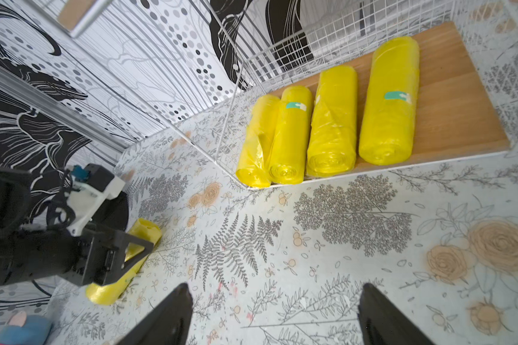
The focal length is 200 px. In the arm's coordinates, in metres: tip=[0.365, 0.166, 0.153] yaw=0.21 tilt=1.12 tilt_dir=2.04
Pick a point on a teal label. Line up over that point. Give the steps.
Teal label: pixel (394, 95)
Going straight down, the gripper lands at: (344, 310)
Offset right in the image: about 0.096 m
Offset up in the image: about 0.169 m
Image right, in the arm's axes = (cos(yaw), sin(yaw)) = (cos(0.21), sin(0.21)) = (0.978, 0.208)
Image up, in the arm's axes = (-sin(yaw), cos(yaw)) = (-0.208, 0.978)
Move = offset right * image right + offset up * image up = 0.096 * (0.978, 0.208) + 0.169 * (-0.208, 0.978) = (0.059, 0.185) m
Target = tip + move = (0.365, 0.166) + (0.059, 0.185) = (0.424, 0.351) m
Length of the move = sqrt(0.059^2 + 0.185^2) = 0.194 m
Lined up to begin with (within 0.02 m)? 0.194 >= 0.02, so no
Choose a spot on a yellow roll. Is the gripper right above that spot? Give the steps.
Yellow roll: pixel (388, 124)
Going straight down, the gripper lands at: (344, 310)
Offset right in the image: about 0.082 m
Offset up in the image: about 0.141 m
Image right, in the arm's axes = (cos(yaw), sin(yaw)) = (cos(0.21), sin(0.21)) = (0.978, 0.208)
Image up, in the arm's axes = (-sin(yaw), cos(yaw)) = (-0.208, 0.978)
Move = offset right * image right + offset up * image up = 0.082 * (0.978, 0.208) + 0.141 * (-0.208, 0.978) = (0.051, 0.155) m
Target = tip + move = (0.365, 0.166) + (0.051, 0.155) = (0.416, 0.321) m
Length of the move = sqrt(0.051^2 + 0.155^2) = 0.163 m
Lined up (within 0.02 m)? 0.163 >= 0.02, so no
